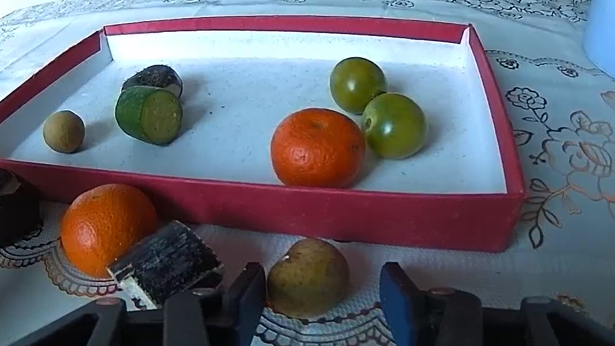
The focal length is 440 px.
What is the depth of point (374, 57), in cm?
32.4
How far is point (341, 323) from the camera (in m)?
0.156
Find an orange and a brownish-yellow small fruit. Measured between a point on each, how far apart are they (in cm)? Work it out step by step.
Orange: pixel (113, 216), depth ≈ 15.8 cm
Brownish-yellow small fruit: pixel (310, 280), depth ≈ 13.3 cm
Offset across the image ≈ 8.0 cm
Depth offset = 15.8 - 13.3 = 2.5 cm
Total distance = √(offset across the image² + depth offset²) = √(8.0² + 2.5²) = 8.4 cm
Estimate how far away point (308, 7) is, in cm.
44.7
